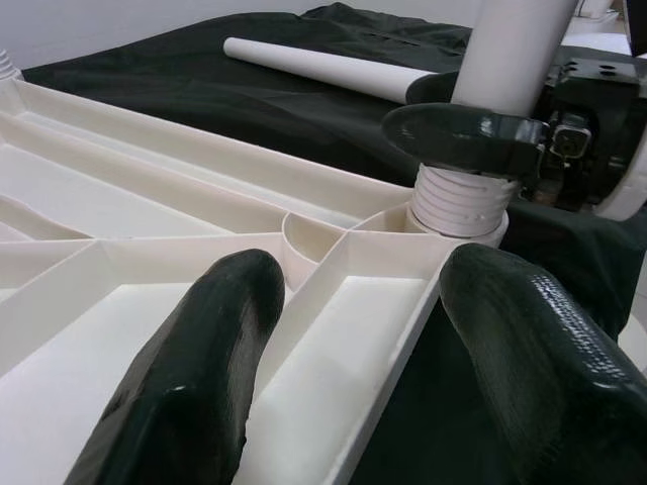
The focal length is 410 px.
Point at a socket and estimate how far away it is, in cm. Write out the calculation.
Pixel: (454, 206)
Edge pixels: (413, 196), (503, 212)
Span in pixels = √((503 - 413)² + (212 - 196)²) = 91 px
True span ≈ 4.5 cm
Distance from the camera = focal length · true span / span in pixels = 410 · 4.5 / 91 = 20.3 cm
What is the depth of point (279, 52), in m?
0.434
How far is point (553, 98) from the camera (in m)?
0.167
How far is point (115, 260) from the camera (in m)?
0.187
